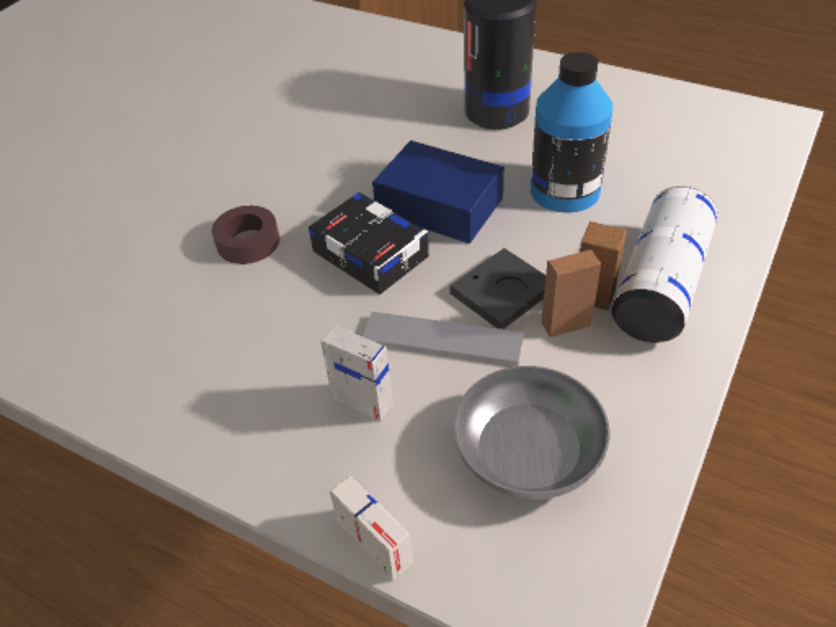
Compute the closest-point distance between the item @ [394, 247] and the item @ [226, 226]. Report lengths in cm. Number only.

3.3

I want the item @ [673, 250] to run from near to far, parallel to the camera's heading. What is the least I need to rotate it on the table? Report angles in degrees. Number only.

27

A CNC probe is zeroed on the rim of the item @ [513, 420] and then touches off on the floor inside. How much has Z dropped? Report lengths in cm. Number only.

2.2

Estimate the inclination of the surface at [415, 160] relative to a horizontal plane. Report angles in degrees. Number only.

0

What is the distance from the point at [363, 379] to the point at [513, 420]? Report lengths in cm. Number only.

10.8

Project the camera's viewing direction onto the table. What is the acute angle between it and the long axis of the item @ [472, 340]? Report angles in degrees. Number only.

74

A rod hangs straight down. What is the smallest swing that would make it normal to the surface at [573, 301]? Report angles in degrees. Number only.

90

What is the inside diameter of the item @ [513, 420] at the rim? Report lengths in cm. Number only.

9.8

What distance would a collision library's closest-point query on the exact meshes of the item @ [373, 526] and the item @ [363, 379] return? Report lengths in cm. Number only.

6.8

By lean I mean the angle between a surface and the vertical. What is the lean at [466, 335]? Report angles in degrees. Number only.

90

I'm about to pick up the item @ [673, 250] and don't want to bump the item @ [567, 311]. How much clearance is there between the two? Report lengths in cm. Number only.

1.3

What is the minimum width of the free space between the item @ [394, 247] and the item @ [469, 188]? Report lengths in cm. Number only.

1.1

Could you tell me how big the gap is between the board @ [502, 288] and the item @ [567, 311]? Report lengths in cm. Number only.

1.6

